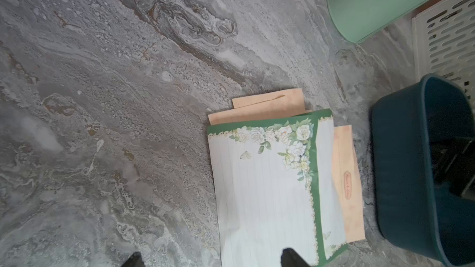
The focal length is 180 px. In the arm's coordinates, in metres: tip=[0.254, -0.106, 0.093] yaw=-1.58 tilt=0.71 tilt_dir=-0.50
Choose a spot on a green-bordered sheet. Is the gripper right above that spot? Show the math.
Green-bordered sheet: at (279, 207)
Spot straight below the gripper: (181, 223)
Gap right in the image ≈ 0.101 m
Gap up in the image ≈ 0.011 m
Image right, in the arm's axes = (cos(yaw), sin(yaw)) = (cos(-1.58), sin(-1.58)) = (-0.009, -1.000)
Image up, in the arm's axes = (-sin(yaw), cos(yaw)) = (1.000, -0.009)
Move = gap right · image right + gap up · image up = 0.101 · (-0.009, -1.000) + 0.011 · (1.000, -0.009) = (0.010, -0.101) m
New position = tip + move = (0.254, -0.106) + (0.010, -0.101) = (0.264, -0.207) m
Length of the move = √(0.010² + (-0.101)²) = 0.101 m
Lined up (within 0.02 m)? 0.101 ≥ 0.02, so no
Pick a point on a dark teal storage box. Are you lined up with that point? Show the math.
Dark teal storage box: at (425, 218)
Spot straight below the gripper: (181, 223)
Gap right in the image ≈ 0.287 m
Gap up in the image ≈ -0.006 m (measured parallel to the ground, though from here the point appears above the landing spot)
Image right, in the arm's axes = (cos(yaw), sin(yaw)) = (cos(-1.58), sin(-1.58)) = (-0.009, -1.000)
Image up, in the arm's axes = (-sin(yaw), cos(yaw)) = (1.000, -0.009)
Move = gap right · image right + gap up · image up = 0.287 · (-0.009, -1.000) + (-0.006) · (1.000, -0.009) = (-0.009, -0.287) m
New position = tip + move = (0.254, -0.106) + (-0.009, -0.287) = (0.245, -0.393) m
Length of the move = √((-0.009)² + (-0.287)²) = 0.287 m
Lined up (within 0.02 m)? 0.287 ≥ 0.02, so no
